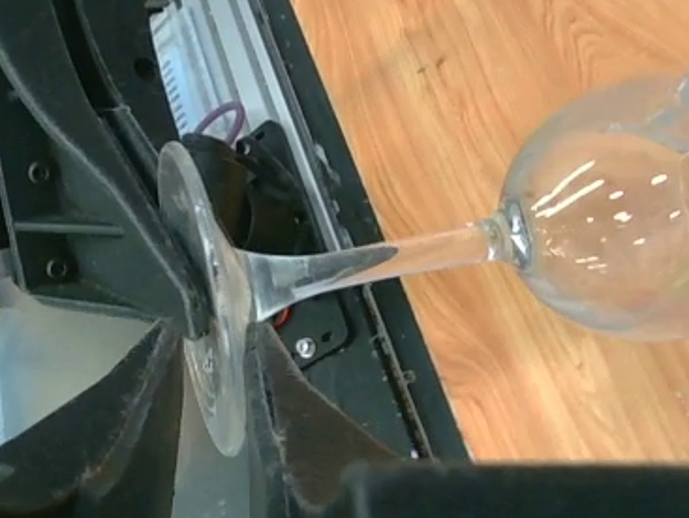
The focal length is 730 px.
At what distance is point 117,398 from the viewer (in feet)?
0.31

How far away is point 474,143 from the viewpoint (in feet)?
1.59

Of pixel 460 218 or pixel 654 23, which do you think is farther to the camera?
pixel 460 218

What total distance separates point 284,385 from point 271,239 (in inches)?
15.73

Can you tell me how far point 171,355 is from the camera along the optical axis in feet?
0.39

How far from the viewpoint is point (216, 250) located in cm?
16.8

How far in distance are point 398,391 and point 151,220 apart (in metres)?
0.34

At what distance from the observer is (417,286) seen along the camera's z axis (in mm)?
489

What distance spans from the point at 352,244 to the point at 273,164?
0.300 feet

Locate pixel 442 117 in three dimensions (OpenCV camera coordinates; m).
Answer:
(0.065, -0.096, 0.504)

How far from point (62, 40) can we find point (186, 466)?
454mm

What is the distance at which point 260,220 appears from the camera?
49.2 centimetres

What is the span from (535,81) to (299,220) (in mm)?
185

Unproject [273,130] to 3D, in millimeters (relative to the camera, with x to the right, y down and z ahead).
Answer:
(-58, -104, 586)

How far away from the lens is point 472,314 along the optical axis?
464mm

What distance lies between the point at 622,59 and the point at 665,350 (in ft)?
0.55

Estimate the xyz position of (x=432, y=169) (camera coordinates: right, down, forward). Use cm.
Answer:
(5.8, -6.0, 50.0)

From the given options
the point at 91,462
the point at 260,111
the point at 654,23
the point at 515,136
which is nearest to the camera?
the point at 91,462

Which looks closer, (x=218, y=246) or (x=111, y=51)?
(x=218, y=246)

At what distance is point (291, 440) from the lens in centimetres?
8.5

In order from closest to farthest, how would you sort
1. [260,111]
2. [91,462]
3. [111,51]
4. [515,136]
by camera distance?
[91,462]
[111,51]
[515,136]
[260,111]

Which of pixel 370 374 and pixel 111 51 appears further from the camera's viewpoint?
pixel 370 374

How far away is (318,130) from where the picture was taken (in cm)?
57.7
